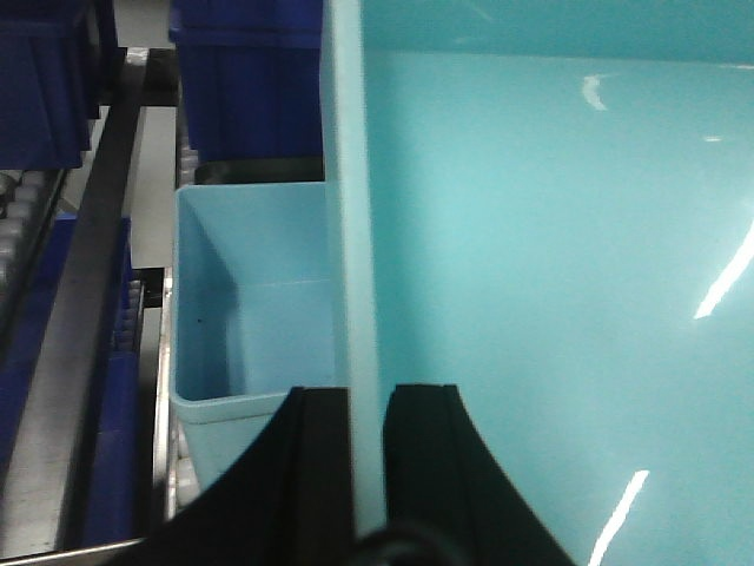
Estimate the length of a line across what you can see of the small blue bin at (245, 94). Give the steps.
Real span ≈ 15.2 cm
Opposite edges: (245, 30), (246, 157)
Apparent span = √((246 - 245)² + (157 - 30)²) = 127 px
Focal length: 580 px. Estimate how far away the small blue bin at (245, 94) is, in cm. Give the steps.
Depth = focal length · real span / apparent span = 580 · 15.2 / 127 = 69.4 cm
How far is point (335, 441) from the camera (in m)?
0.097
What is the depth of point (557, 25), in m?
0.231
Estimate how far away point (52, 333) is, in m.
0.454
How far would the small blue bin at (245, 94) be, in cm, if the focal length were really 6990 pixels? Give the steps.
Depth = focal length · real span / apparent span = 6990 · 15.2 / 127 = 836.6 cm
